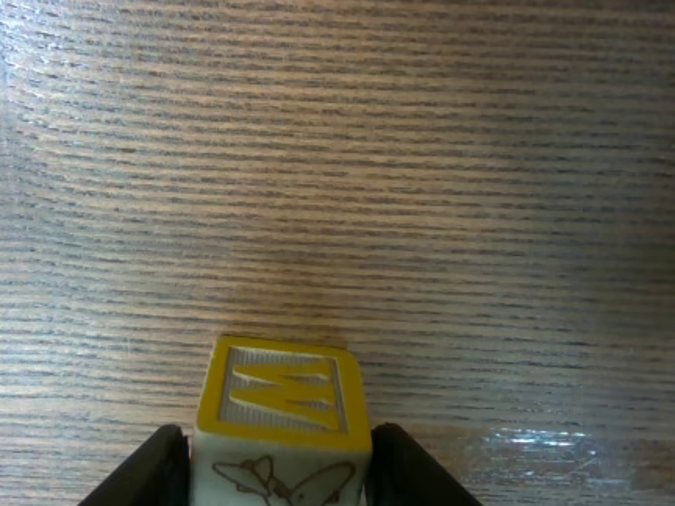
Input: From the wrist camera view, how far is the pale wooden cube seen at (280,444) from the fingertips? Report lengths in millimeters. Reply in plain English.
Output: The distance separating the pale wooden cube seen at (280,444) from the fingertips is 13 millimeters.
